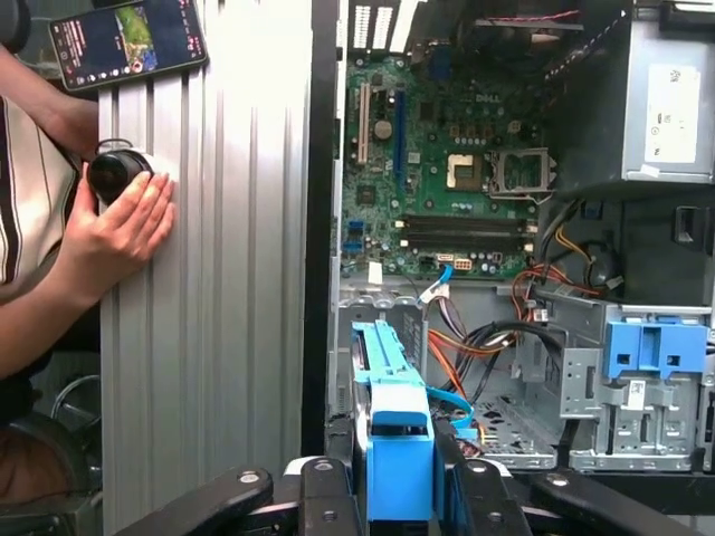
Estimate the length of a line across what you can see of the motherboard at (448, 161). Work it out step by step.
Real span ≈ 22.2 cm
Edge pixels: (444, 264), (453, 65)
Span in the image = √((453 - 444)² + (264 - 65)²) = 199 px
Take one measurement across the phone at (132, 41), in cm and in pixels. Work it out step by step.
Real span ≈ 16.3 cm
Edge pixels: (57, 57), (200, 27)
Span in the image = √((200 - 57)² + (57 - 27)²) = 146 px
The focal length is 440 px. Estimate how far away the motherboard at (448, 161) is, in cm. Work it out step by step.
Depth = focal length × real span / span in the image = 440 × 22.2 / 199 = 49.1 cm
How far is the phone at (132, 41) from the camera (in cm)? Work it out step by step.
Depth = focal length × real span / span in the image = 440 × 16.3 / 146 = 49.1 cm
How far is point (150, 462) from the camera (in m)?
0.525
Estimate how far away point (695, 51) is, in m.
0.358
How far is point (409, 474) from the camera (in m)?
0.134
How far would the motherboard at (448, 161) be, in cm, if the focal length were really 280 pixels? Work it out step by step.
Depth = focal length × real span / span in the image = 280 × 22.2 / 199 = 31.2 cm
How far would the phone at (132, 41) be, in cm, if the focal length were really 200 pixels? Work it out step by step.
Depth = focal length × real span / span in the image = 200 × 16.3 / 146 = 22.3 cm
